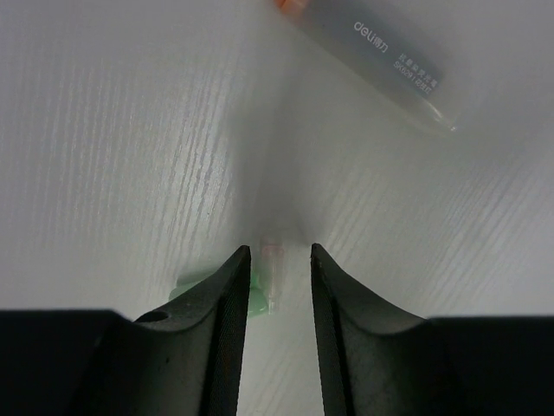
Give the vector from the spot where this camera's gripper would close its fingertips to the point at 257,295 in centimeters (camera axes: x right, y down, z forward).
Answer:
(-1.0, 2.3, 1.4)

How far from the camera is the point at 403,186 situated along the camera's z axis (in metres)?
0.148

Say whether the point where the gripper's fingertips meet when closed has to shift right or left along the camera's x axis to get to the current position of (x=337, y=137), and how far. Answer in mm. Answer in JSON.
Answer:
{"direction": "right", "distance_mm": 24}

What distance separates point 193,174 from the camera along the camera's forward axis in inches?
5.64

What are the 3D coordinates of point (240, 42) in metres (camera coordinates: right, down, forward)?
(-0.015, -0.062, 0.125)

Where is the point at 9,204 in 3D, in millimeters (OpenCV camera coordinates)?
(-119, -2, 146)

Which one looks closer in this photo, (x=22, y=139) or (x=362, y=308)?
(x=362, y=308)

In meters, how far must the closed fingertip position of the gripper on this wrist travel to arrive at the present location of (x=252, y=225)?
0.017

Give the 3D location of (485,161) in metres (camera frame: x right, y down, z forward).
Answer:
(0.088, -0.021, 0.145)

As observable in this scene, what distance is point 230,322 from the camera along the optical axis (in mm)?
93

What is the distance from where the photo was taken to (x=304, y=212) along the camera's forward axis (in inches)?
5.95

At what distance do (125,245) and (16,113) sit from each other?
6.8cm

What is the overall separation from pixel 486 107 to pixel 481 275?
0.081m

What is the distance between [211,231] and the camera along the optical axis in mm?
153

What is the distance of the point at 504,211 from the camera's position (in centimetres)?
15.4

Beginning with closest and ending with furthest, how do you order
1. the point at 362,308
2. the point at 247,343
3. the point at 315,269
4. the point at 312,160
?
1. the point at 362,308
2. the point at 315,269
3. the point at 312,160
4. the point at 247,343

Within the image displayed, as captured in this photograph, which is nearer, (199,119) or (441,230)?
(199,119)

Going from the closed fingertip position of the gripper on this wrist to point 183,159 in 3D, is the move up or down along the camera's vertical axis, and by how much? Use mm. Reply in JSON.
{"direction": "up", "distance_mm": 39}

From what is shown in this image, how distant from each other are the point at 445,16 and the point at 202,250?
0.136 metres

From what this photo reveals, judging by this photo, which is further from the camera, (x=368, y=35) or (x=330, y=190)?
(x=330, y=190)

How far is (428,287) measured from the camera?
0.168 meters

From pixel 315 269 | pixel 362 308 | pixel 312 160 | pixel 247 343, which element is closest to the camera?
pixel 362 308

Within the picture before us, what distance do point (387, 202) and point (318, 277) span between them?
0.060 m

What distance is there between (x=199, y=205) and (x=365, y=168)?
7.4 centimetres

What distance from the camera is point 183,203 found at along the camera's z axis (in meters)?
0.148

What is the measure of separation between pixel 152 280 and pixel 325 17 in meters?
0.135

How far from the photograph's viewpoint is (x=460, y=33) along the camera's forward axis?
0.126 meters
